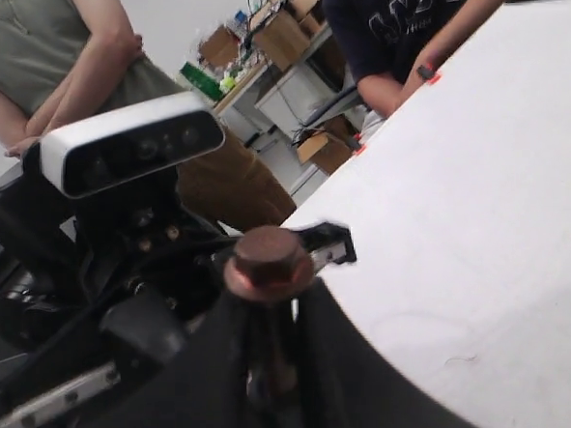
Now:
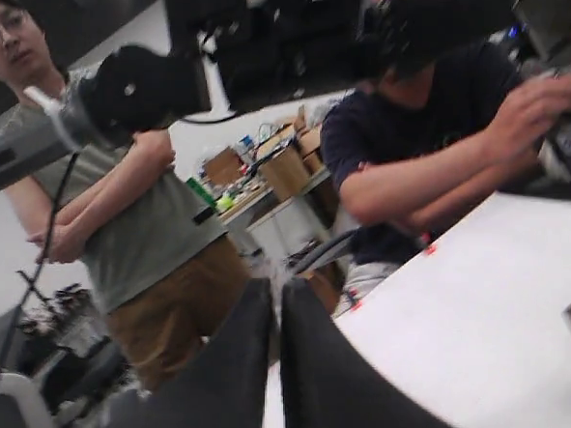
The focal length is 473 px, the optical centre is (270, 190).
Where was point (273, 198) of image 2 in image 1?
[276, 70]
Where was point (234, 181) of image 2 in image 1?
[233, 59]
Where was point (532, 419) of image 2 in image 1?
[543, 232]
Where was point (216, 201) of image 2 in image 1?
[219, 83]
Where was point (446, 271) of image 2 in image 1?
[449, 99]
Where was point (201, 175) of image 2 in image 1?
[199, 60]
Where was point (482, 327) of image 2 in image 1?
[487, 147]
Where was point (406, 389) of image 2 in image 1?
[406, 226]
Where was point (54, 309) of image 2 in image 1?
hidden
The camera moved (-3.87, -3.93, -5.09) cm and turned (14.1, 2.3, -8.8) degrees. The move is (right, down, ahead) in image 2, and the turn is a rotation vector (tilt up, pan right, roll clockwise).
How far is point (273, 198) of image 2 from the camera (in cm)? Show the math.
Match in image 1: (276, 70)
Lens distortion: small
With the camera's turn undone = (276, 70) rotated by (-14.1, -2.3, 8.8) degrees = (266, 189)
Shift in y = 189 − 198 = -9 px, too small to triangulate
Depth by eye ≈ 240.1 cm
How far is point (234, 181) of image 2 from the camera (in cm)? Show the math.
Match in image 1: (233, 59)
Lens distortion: small
With the camera's turn undone = (233, 59) rotated by (-14.1, -2.3, 8.8) degrees = (227, 173)
Shift in y = 173 − 181 = -8 px, too small to triangulate
Depth by eye ≈ 294.0 cm
